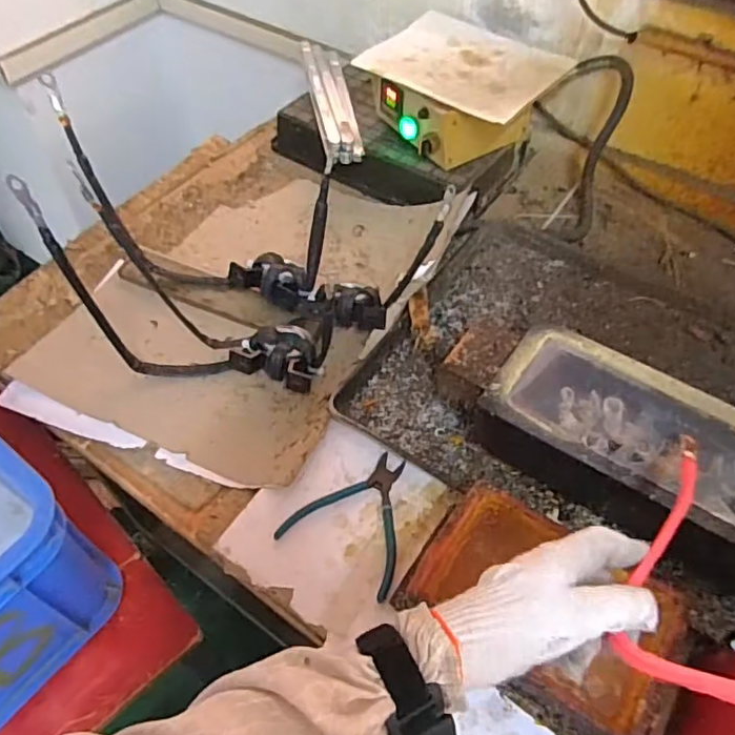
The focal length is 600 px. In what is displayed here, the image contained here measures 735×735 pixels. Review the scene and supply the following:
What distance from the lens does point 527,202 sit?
3.089ft

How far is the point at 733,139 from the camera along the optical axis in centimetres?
87.1

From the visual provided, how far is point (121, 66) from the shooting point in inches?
56.30

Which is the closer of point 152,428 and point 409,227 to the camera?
point 152,428

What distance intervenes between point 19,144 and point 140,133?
0.278 meters

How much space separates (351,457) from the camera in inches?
25.48

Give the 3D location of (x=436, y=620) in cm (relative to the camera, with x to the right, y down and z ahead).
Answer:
(3.7, 13.9, 32.2)

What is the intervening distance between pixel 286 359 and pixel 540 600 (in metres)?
0.438

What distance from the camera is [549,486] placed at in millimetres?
623

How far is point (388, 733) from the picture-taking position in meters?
0.312

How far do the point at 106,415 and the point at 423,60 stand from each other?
0.654 m

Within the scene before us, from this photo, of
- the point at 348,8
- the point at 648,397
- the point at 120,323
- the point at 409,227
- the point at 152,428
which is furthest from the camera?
the point at 348,8

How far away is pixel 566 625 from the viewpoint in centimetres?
32.9

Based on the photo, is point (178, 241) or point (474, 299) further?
point (178, 241)

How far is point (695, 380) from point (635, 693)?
389 millimetres

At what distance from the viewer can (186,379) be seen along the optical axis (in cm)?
74.8

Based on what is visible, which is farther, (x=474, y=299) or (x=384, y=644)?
(x=474, y=299)

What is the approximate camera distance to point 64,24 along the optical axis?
1258 mm

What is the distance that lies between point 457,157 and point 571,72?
0.688ft

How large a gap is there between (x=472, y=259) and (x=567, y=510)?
1.241ft

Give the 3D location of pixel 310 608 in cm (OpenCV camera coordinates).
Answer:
(-5.3, 22.3, 54.3)

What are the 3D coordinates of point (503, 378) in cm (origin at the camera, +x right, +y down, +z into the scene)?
(13.6, 1.3, 60.9)

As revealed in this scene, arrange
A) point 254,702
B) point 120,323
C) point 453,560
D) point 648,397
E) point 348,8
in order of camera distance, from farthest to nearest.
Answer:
point 348,8 > point 120,323 > point 648,397 > point 453,560 > point 254,702
